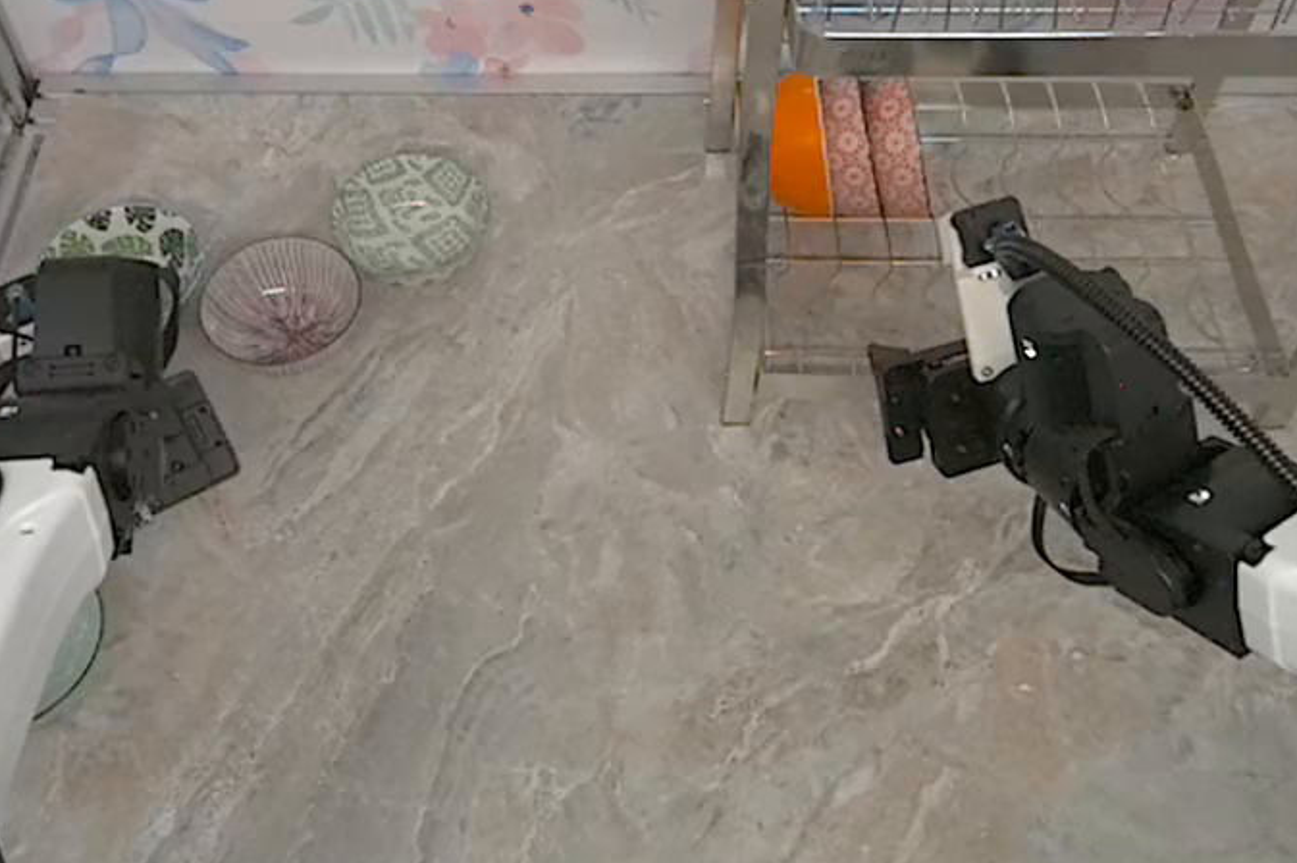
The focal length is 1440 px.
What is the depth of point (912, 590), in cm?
94.4
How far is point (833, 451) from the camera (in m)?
1.010
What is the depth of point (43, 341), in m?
0.671
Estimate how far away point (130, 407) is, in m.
0.640
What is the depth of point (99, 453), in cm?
60.2
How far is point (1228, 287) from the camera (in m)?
1.061
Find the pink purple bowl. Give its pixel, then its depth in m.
(852, 191), 1.044 m
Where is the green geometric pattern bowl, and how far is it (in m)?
(399, 216), 1.117 m
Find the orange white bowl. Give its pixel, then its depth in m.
(798, 180), 1.039 m
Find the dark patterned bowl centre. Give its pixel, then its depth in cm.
(902, 174), 102.9 cm
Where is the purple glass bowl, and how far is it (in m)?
(278, 297), 1.062 m
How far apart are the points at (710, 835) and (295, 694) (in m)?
0.269
